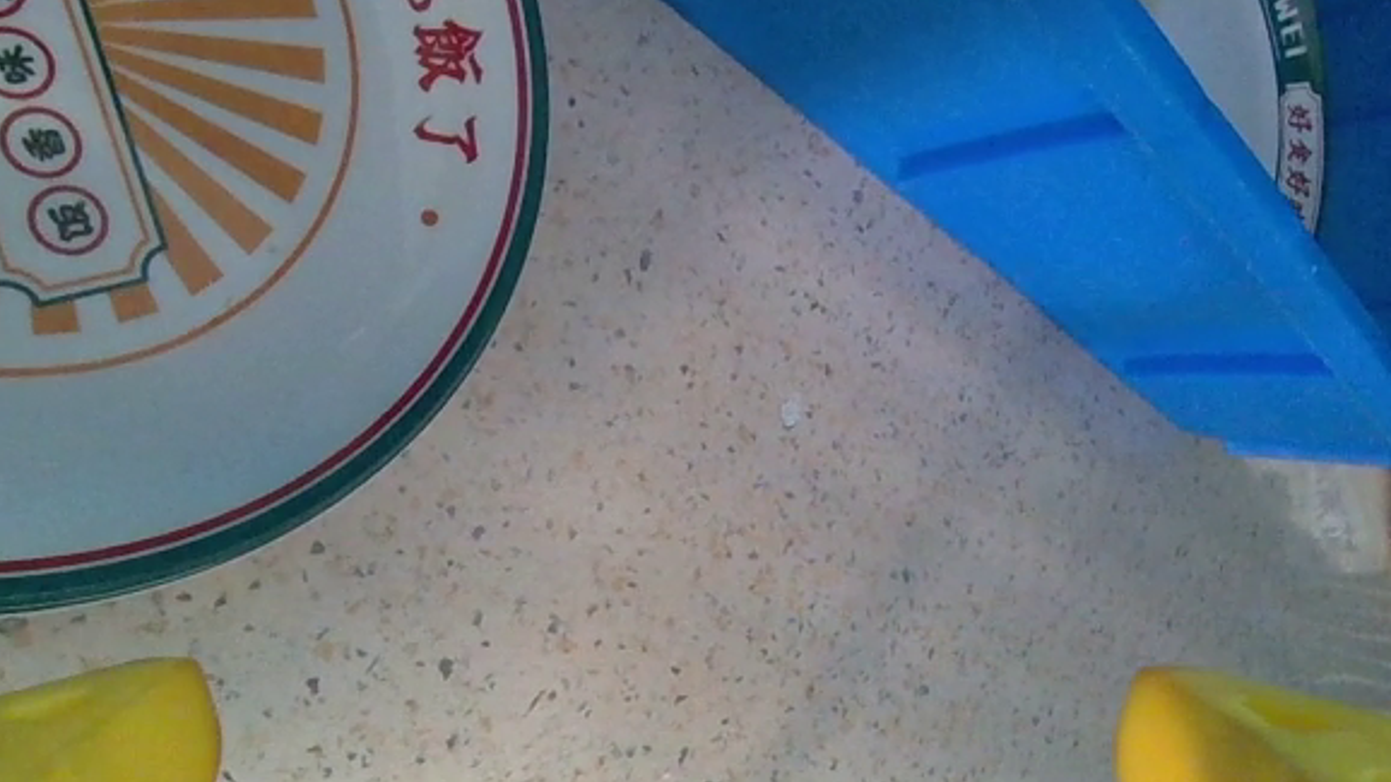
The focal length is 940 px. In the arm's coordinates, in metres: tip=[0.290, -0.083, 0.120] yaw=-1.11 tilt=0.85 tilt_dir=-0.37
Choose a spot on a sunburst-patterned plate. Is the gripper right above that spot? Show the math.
Sunburst-patterned plate: at (212, 109)
Spot straight below the gripper: (293, 576)
Gap right in the image ≈ -0.019 m
Gap up in the image ≈ 0.085 m
Image right, in the arm's axes = (cos(yaw), sin(yaw)) = (cos(-1.11), sin(-1.11)) = (0.445, -0.896)
Image up, in the arm's axes = (-sin(yaw), cos(yaw)) = (0.896, 0.445)
Move = gap right × image right + gap up × image up = -0.019 × (0.445, -0.896) + 0.085 × (0.896, 0.445) = (0.068, 0.055) m
Target = tip + move = (0.290, -0.083) + (0.068, 0.055) = (0.358, -0.028) m
Distance to move = √(0.068² + 0.055²) = 0.087 m
Lined up (within 0.02 m)? 0.087 ≥ 0.02, so no
